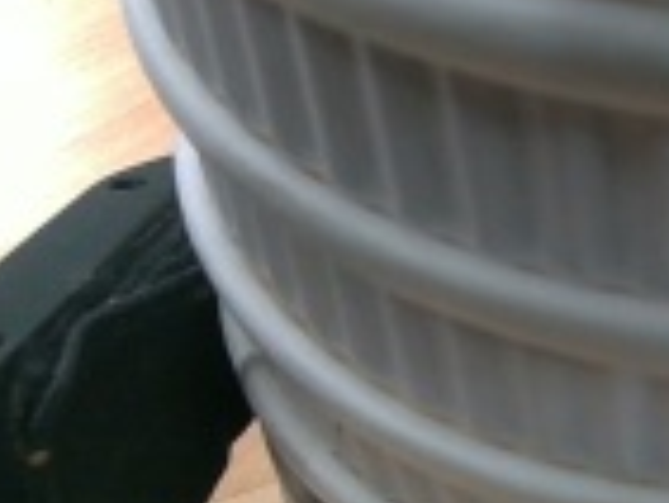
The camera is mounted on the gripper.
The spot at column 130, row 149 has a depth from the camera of 35.4 cm.
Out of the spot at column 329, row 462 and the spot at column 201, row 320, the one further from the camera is the spot at column 201, row 320.
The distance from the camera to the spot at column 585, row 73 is 3.3 cm.
